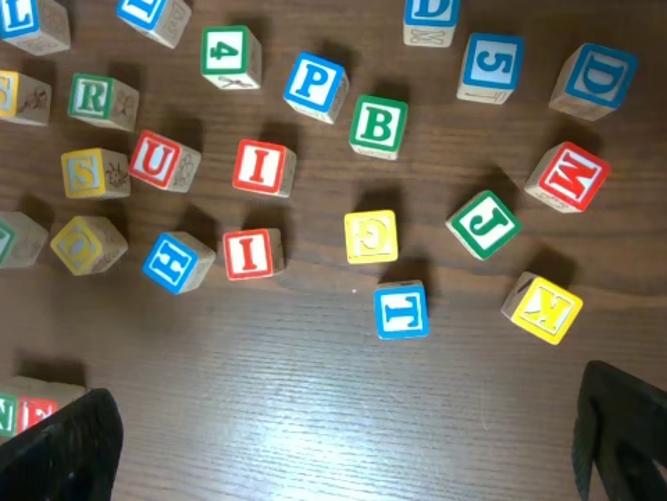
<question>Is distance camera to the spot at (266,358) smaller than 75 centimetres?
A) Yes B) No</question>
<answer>A</answer>
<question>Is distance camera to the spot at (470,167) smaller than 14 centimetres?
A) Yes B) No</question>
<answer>B</answer>
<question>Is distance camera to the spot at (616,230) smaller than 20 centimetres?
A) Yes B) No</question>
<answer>B</answer>
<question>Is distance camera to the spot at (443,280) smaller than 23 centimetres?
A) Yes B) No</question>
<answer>B</answer>
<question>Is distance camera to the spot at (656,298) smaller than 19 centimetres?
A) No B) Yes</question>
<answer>A</answer>
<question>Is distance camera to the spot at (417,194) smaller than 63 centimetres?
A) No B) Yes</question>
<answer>B</answer>
